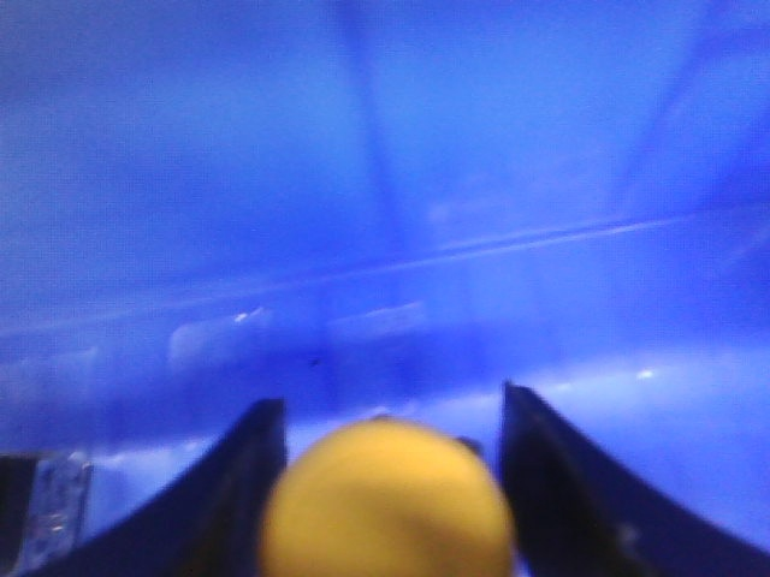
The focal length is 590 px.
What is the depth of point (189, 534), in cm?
7.0
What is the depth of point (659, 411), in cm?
16.7
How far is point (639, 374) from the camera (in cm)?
17.1
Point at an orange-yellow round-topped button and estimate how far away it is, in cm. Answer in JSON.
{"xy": [386, 499], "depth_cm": 8.7}
